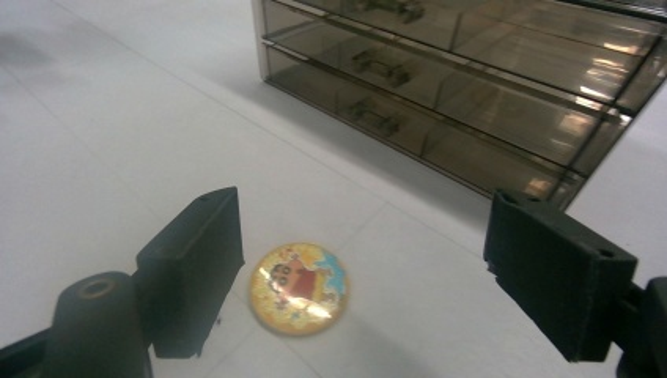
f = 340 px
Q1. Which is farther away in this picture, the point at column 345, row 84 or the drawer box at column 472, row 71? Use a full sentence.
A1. For the point at column 345, row 84 versus the drawer box at column 472, row 71, the deeper object is the point at column 345, row 84.

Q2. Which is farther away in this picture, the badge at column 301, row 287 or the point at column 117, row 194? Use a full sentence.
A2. For the badge at column 301, row 287 versus the point at column 117, row 194, the deeper object is the point at column 117, row 194.

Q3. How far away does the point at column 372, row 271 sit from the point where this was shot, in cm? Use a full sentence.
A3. Measured from the camera, the point at column 372, row 271 is 16.4 cm away.

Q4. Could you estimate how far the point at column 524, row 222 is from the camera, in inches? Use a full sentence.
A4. The point at column 524, row 222 lies at roughly 3.2 in from the camera.

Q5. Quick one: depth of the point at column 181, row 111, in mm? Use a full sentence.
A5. From where the picture was taken, the point at column 181, row 111 is about 256 mm away.

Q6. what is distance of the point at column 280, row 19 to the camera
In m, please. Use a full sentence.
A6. Relative to the camera, the point at column 280, row 19 sits at a depth of 0.236 m.

